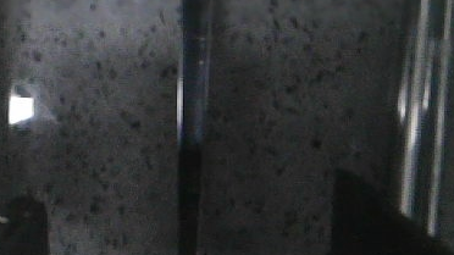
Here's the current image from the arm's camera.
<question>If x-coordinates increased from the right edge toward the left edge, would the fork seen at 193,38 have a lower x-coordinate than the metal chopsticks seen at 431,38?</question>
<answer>no</answer>
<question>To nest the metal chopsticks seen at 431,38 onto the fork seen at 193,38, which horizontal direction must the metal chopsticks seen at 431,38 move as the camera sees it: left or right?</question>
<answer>left</answer>
